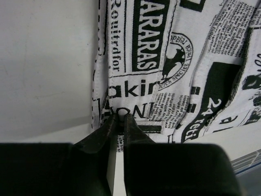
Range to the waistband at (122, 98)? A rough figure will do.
Its depth is about 13 centimetres.
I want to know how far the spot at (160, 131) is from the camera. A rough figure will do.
Depth: 17 centimetres.
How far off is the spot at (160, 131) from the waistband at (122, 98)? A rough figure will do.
I get 6 centimetres.
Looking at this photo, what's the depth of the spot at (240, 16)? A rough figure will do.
The camera is 12 centimetres from the spot at (240, 16).
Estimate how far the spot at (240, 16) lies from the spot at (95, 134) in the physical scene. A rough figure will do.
It comes to 14 centimetres.
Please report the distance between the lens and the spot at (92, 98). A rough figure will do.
Close to 13 centimetres.
